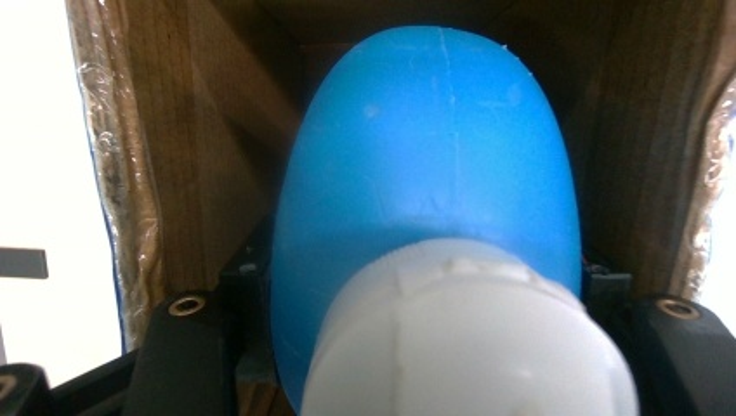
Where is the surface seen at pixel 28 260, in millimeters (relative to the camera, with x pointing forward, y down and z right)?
(256, 36, -233)

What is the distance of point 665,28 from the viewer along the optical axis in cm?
6.8

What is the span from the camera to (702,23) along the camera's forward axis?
0.199 ft

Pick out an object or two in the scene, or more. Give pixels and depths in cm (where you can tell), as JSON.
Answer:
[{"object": "white cap", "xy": [469, 338]}, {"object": "blue plastic bottle", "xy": [426, 156], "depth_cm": 7.0}]

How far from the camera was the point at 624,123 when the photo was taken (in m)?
0.08

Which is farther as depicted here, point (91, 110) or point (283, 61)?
point (283, 61)

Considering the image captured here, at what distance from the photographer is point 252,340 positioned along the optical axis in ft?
0.26

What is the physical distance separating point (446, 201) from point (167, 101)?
0.190ft

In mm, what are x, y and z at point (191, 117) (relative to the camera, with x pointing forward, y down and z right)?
(83, -20, -39)

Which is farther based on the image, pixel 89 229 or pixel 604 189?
pixel 89 229

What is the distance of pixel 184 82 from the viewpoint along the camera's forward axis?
0.265 ft

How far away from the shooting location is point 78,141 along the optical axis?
0.24m

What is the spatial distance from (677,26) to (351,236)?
0.225 ft

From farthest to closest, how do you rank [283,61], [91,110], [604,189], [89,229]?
1. [89,229]
2. [283,61]
3. [604,189]
4. [91,110]

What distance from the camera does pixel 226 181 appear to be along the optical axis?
10.2 cm

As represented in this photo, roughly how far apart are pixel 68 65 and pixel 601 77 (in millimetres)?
280

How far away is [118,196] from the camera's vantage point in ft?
0.21
